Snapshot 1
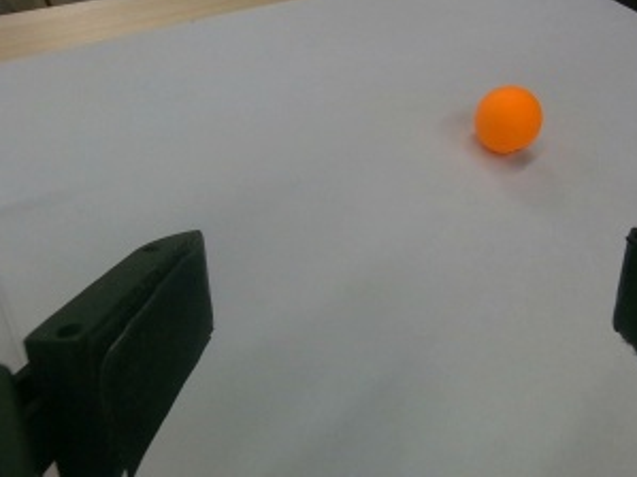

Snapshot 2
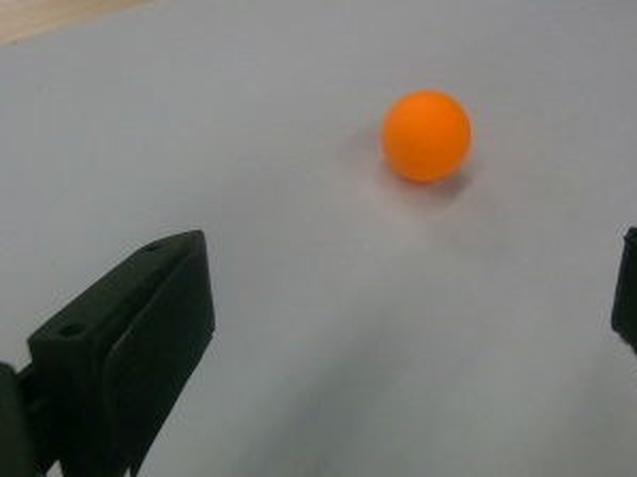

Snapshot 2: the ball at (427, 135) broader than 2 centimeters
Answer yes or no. yes
